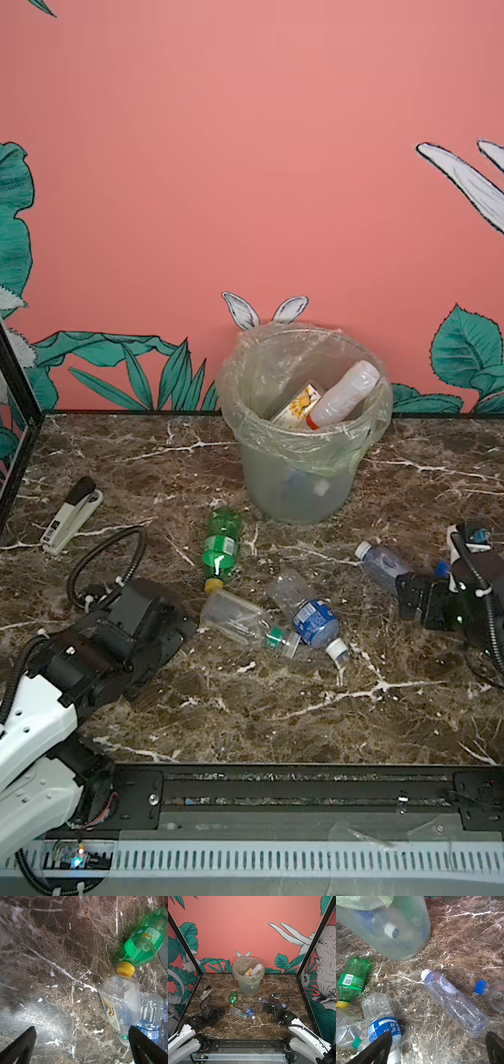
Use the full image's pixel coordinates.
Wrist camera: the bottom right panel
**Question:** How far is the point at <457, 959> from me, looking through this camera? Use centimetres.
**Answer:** 26.9

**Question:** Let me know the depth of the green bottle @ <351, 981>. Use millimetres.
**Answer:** 335

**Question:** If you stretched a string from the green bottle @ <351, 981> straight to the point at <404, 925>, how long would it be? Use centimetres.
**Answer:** 23.2

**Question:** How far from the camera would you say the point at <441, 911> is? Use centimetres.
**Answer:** 36.9

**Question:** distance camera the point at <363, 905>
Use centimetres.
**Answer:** 18.2

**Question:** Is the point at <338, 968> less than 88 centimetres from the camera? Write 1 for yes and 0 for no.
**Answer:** 1

